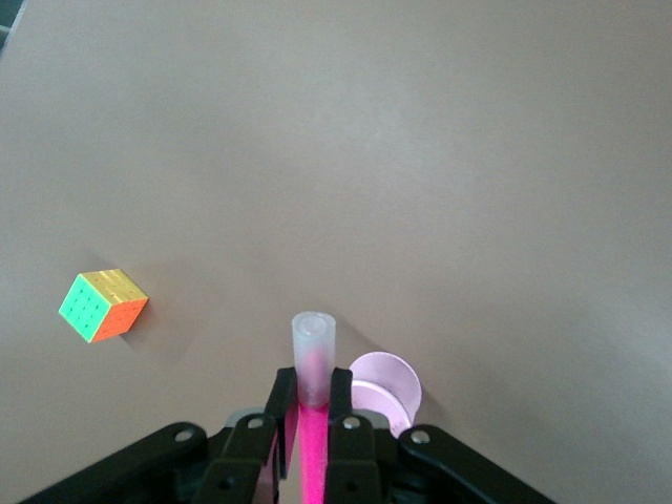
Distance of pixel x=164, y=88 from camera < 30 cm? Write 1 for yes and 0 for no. 0
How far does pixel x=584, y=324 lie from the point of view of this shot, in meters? It's 0.371 m away.
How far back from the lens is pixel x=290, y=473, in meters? I'd say 0.471 m.
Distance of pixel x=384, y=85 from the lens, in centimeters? It's roughly 40.8 cm from the lens.
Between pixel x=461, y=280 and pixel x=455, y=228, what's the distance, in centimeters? That's roughly 5.2 cm.
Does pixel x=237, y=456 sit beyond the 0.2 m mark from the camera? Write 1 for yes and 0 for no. 0
